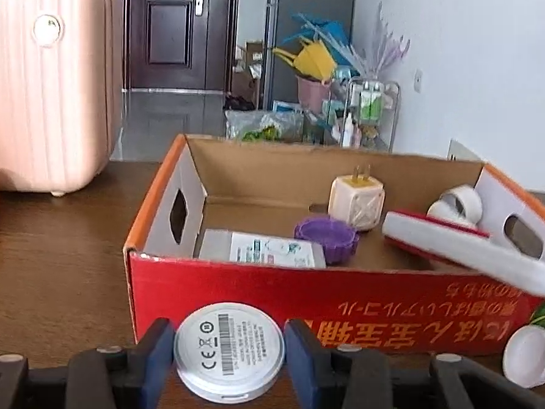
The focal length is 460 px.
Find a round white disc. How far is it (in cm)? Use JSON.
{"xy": [229, 351], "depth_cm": 13.4}
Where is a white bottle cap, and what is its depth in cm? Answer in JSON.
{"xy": [531, 356], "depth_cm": 23.9}
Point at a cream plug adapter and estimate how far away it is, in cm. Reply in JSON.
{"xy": [357, 192], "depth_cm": 40.0}
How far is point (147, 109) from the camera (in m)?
4.096
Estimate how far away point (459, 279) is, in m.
0.241
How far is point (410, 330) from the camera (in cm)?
26.1
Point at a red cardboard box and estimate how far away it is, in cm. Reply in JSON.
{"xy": [295, 305], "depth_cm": 25.3}
